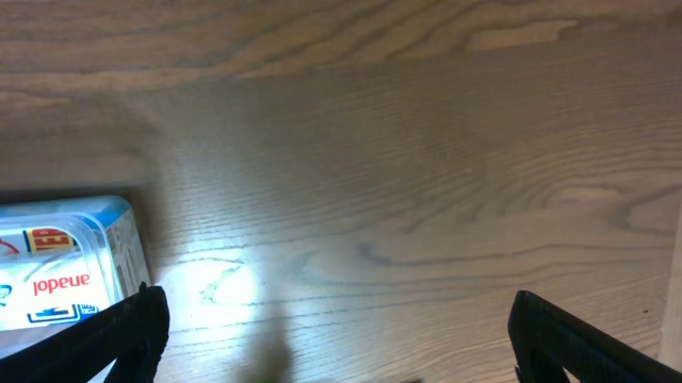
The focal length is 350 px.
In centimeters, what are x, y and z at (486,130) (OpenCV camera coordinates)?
(15.5, -6.2, 35.9)

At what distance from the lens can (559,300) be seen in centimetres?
43.2

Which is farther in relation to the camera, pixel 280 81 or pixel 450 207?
pixel 450 207

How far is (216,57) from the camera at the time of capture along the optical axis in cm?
30.4

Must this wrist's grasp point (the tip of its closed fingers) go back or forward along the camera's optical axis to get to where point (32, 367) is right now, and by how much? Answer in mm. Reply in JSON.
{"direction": "back", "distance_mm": 39}

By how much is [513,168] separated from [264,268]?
28.7 centimetres

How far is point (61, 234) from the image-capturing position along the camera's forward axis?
0.930ft

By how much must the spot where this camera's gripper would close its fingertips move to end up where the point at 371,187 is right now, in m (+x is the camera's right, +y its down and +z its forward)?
(0.035, -0.037, 0.261)

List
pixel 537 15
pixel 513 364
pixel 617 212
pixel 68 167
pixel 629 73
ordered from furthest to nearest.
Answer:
pixel 513 364 > pixel 617 212 > pixel 629 73 > pixel 537 15 > pixel 68 167

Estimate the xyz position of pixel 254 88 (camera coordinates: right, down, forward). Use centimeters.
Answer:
(-7.6, -9.3, 31.5)

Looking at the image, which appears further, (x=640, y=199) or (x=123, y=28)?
(x=640, y=199)

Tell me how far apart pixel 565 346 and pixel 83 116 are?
1.203ft

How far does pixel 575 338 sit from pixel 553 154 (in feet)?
1.21

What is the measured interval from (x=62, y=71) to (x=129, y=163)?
0.09m

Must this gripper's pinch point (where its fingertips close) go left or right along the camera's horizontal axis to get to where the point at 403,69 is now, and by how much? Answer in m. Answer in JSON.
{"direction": "right", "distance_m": 0.063}

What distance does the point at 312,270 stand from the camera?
0.37 m

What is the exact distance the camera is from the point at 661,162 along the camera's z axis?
0.40m

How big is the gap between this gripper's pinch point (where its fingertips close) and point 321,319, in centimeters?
31.3

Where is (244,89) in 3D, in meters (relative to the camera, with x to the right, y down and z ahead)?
(-0.085, -0.091, 0.314)

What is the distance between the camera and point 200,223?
339mm

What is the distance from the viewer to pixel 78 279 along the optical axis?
26.8cm

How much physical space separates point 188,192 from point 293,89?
14.0cm

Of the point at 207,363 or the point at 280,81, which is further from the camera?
the point at 207,363

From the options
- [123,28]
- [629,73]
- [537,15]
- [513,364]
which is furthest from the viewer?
[513,364]

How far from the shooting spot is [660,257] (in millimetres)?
438

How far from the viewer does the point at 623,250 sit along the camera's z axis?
427 millimetres

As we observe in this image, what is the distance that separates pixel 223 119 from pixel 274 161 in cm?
6.0
